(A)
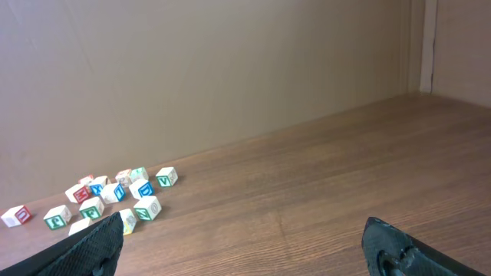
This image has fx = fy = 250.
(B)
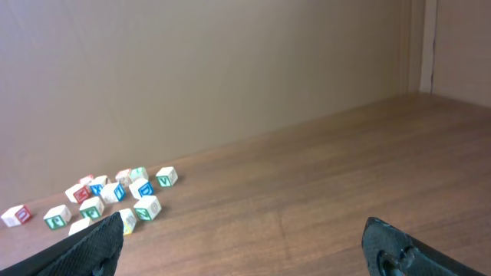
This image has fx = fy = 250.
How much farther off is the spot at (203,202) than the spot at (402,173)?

About 0.059 m

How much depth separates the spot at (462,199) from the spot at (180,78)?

About 0.257 m

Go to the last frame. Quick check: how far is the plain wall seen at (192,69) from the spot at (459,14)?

About 0.582 m

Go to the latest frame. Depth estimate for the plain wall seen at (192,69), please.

About 0.568 m

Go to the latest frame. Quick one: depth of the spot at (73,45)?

About 0.518 m

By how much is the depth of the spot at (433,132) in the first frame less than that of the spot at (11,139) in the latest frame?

0.105 m

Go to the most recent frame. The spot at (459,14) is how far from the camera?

About 0.519 m

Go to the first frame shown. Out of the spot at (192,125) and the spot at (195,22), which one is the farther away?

The spot at (192,125)

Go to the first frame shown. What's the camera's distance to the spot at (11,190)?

About 0.614 m

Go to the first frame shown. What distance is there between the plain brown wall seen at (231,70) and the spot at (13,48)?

About 0.450 m

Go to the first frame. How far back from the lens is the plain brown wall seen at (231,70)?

About 0.580 m

